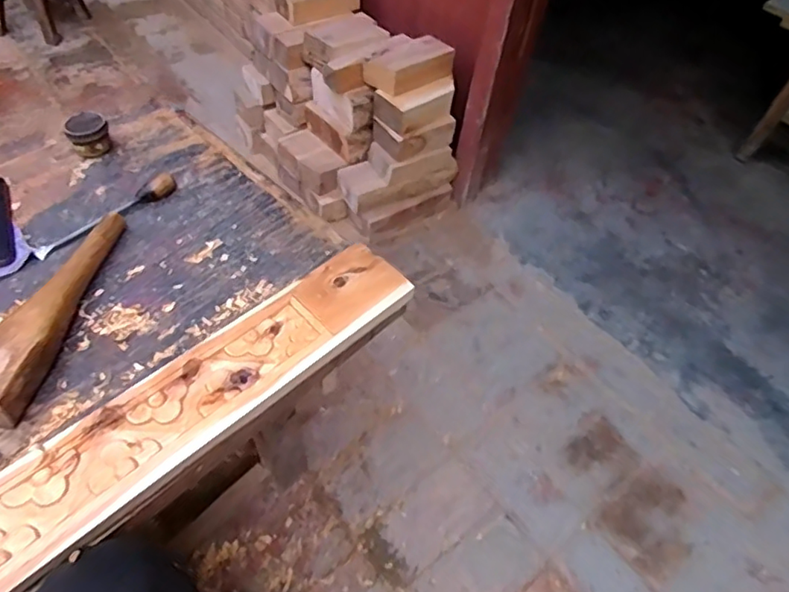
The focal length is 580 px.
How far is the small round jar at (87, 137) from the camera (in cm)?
83.3
